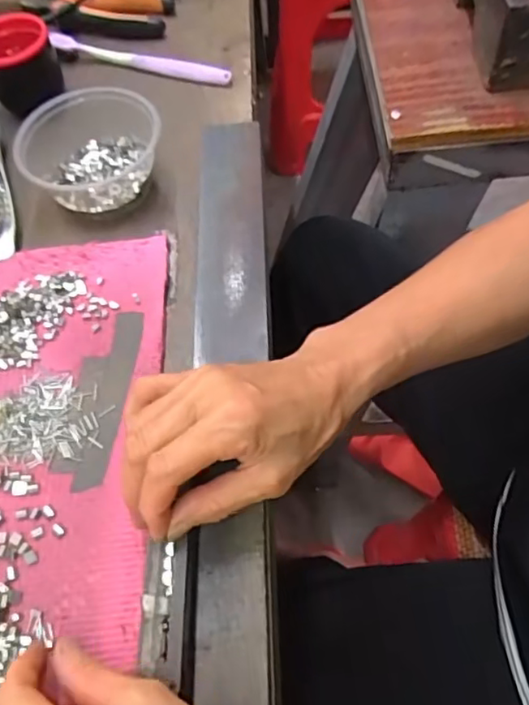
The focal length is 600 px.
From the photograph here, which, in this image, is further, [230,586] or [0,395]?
[0,395]

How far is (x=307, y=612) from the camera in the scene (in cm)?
54.1

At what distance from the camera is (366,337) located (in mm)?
335

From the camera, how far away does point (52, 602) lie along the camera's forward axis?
12.40 inches

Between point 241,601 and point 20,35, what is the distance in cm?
49.0

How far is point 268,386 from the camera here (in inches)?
11.62

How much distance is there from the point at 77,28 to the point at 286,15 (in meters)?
0.777

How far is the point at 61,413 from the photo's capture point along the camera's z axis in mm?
370

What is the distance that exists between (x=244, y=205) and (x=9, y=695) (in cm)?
33.9

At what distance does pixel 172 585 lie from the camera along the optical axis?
29.8cm

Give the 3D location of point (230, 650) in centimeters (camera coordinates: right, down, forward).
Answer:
(-1.8, 15.4, 30.6)

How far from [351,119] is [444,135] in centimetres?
31.1

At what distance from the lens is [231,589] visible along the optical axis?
321 millimetres

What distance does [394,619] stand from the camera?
539 millimetres

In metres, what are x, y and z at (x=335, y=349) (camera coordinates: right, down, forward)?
(0.039, -0.002, 0.330)

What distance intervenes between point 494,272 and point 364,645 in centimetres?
36.1

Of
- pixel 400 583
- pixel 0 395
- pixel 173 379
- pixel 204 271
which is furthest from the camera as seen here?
pixel 400 583

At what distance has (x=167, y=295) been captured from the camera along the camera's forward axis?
1.381 ft

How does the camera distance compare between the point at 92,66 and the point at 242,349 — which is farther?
the point at 92,66

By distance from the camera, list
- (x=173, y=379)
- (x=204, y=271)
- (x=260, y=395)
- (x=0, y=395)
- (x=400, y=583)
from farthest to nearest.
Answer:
(x=400, y=583), (x=204, y=271), (x=0, y=395), (x=173, y=379), (x=260, y=395)

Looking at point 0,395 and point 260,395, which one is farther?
point 0,395

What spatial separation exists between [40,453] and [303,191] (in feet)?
2.321

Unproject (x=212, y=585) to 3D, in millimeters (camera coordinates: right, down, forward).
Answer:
(-28, 126, 322)
